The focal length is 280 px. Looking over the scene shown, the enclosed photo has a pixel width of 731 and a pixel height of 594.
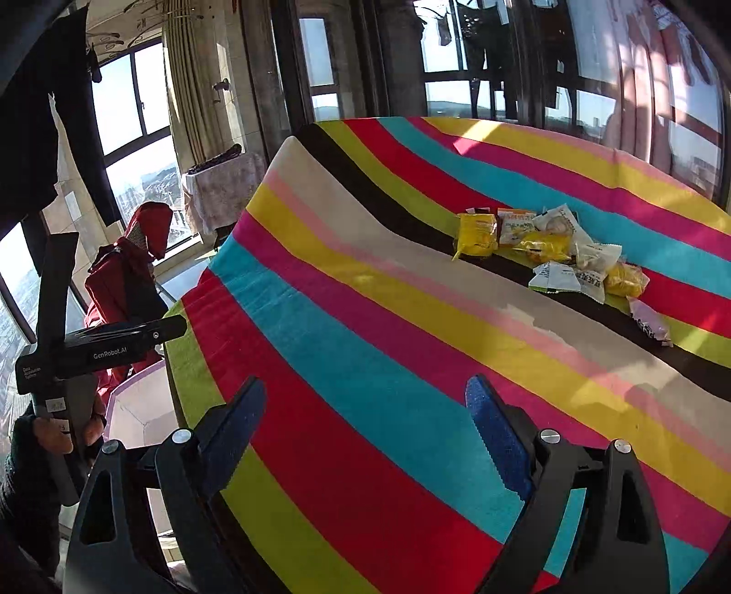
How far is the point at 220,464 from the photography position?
0.07 metres

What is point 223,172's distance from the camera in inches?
57.15

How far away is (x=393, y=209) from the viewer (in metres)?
0.41

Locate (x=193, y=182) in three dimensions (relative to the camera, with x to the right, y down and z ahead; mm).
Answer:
(-1055, -745, 1367)

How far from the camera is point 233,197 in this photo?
5.148ft

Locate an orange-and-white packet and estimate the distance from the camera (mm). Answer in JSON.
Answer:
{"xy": [514, 226], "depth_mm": 347}

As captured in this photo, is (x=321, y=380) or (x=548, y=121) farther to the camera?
(x=548, y=121)

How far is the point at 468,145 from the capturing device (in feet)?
1.43

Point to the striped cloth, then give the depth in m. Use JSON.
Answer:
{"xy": [366, 320], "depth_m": 0.276}

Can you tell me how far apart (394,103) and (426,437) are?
3.405 feet

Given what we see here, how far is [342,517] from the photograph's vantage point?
5.43 inches

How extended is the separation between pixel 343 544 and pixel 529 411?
6.25 inches

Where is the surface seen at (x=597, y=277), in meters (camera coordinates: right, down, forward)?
(0.263, -0.031, 0.241)

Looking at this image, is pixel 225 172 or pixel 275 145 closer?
pixel 225 172

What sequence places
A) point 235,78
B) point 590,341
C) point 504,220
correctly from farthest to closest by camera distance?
1. point 235,78
2. point 504,220
3. point 590,341

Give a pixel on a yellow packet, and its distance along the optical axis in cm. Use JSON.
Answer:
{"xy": [478, 233], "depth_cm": 31.2}

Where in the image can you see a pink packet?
(649,320)

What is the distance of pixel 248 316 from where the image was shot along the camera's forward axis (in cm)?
30.4

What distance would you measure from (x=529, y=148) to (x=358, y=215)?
1.033 feet

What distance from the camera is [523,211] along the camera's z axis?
1.156 ft

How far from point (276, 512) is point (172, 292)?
223.8 centimetres

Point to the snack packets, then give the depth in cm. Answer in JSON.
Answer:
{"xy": [567, 256], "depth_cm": 26.7}
